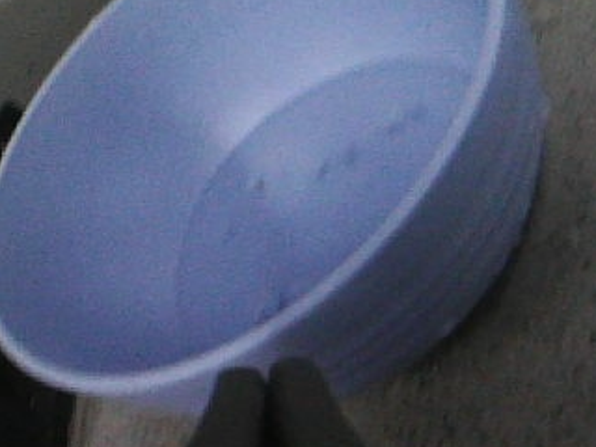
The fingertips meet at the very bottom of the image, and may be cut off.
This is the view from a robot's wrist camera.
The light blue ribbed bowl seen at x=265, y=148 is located 16.1 cm from the end effector's fingertips.
